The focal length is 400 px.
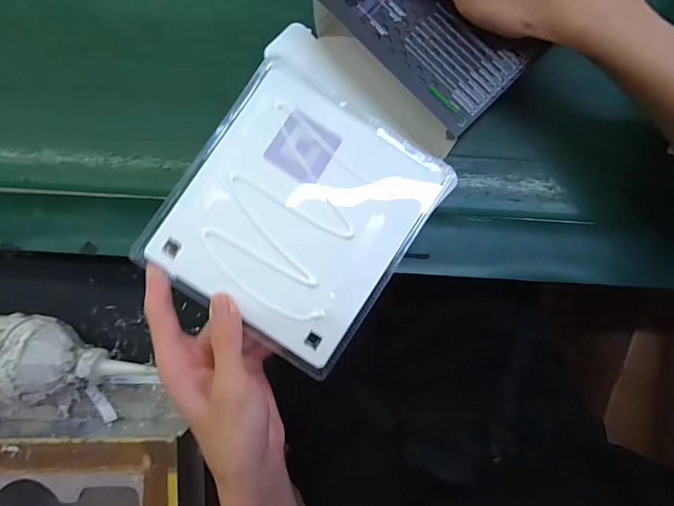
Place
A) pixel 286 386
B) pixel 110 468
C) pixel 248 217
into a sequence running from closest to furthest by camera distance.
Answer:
pixel 248 217
pixel 110 468
pixel 286 386

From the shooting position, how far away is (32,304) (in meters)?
0.354

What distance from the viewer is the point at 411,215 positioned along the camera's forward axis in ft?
0.923

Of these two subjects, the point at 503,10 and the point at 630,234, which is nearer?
the point at 503,10

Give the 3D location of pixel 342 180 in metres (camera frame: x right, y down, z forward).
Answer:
(0.003, -0.051, 0.281)

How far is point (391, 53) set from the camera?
30.7 cm

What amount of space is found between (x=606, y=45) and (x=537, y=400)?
32.5 centimetres

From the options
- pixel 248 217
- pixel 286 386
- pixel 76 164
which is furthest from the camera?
pixel 286 386

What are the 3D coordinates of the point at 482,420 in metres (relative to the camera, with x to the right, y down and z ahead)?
(0.154, 0.177, 0.434)

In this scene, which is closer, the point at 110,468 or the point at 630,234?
the point at 110,468

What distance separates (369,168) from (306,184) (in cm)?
4.8

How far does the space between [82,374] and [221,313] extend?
15.8 centimetres

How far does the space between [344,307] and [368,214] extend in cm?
6.6

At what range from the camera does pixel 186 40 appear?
0.720 m

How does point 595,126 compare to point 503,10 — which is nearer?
point 503,10

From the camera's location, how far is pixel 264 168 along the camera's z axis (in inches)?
10.76

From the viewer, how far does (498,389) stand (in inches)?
17.38

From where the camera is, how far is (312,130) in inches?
10.90

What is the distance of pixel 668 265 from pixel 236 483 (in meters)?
0.398

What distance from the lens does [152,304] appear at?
260 millimetres

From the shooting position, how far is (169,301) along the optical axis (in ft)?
0.867

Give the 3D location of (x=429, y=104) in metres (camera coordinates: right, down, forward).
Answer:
(0.071, -0.115, 0.309)

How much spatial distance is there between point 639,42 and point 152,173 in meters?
0.384
